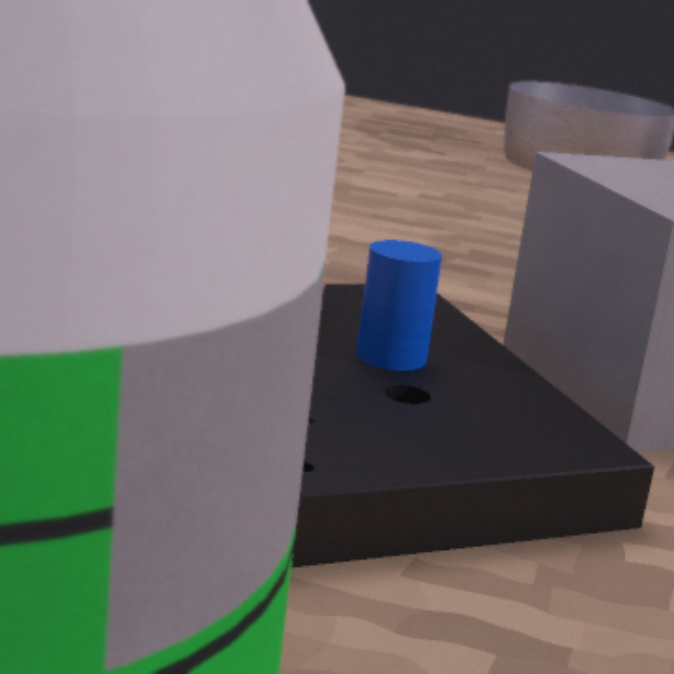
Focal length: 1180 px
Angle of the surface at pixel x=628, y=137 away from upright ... 2°
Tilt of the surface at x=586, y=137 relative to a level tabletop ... 87°
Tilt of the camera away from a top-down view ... 70°
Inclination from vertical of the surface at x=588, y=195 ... 0°
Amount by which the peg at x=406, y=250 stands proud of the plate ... 1 inch
